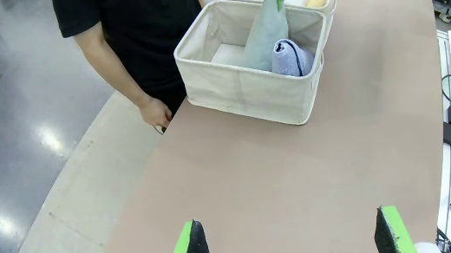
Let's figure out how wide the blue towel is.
5.7 cm

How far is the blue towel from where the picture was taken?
55.1 cm

